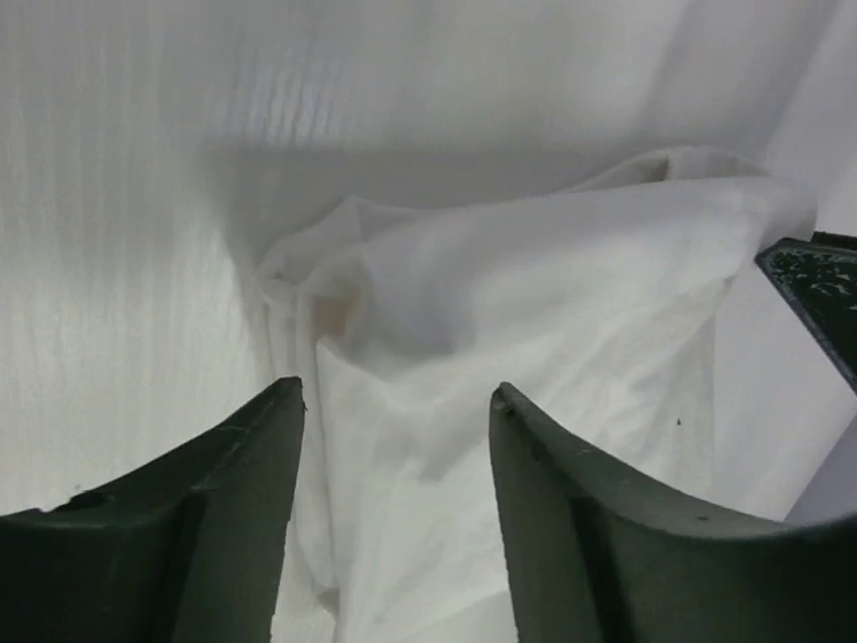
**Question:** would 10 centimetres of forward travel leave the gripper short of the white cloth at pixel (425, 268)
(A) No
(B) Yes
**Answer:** A

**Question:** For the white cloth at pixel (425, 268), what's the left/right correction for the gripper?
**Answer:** Right by 0.011 metres

